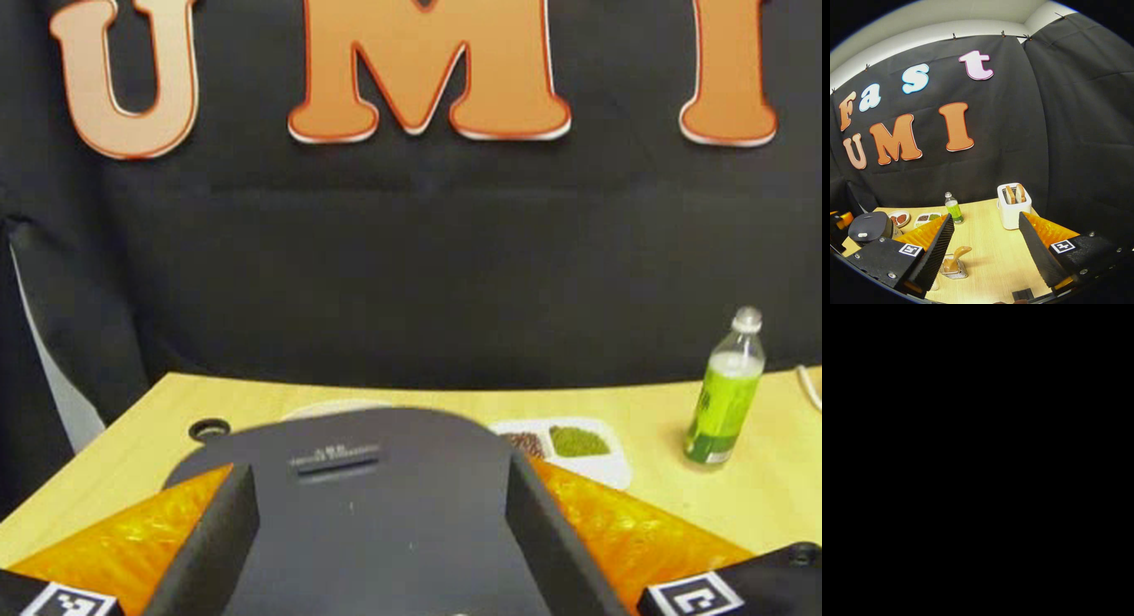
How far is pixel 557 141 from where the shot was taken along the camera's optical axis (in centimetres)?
62.6

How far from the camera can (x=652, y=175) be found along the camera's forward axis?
634mm

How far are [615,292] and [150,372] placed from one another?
94.2 centimetres

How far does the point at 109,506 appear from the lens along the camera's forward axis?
491mm

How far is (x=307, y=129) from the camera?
2.119 feet

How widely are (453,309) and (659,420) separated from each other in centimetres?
33.8

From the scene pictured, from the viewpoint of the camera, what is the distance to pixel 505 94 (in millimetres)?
601

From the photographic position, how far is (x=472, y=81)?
0.60 m

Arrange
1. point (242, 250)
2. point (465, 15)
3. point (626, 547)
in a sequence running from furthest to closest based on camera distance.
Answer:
point (242, 250) → point (465, 15) → point (626, 547)

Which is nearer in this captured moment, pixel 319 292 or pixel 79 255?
pixel 319 292

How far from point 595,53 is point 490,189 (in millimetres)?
249

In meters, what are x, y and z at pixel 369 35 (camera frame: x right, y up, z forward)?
(-0.047, 0.384, 0.575)

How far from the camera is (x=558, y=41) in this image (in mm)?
564

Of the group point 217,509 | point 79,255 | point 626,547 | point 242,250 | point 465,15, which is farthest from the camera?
point 79,255

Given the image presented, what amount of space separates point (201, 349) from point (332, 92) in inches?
22.42

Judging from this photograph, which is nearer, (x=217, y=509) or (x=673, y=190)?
(x=217, y=509)

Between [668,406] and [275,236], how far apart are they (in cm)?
62.5

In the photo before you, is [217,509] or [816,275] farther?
[816,275]

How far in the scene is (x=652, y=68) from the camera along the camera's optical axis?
56.8cm

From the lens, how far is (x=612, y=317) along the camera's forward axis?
2.399 ft

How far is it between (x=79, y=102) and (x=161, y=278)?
0.38 m

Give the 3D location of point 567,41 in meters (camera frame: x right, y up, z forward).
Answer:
(0.206, 0.371, 0.563)

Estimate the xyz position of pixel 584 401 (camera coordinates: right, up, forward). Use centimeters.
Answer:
(24.1, -15.2, 69.7)
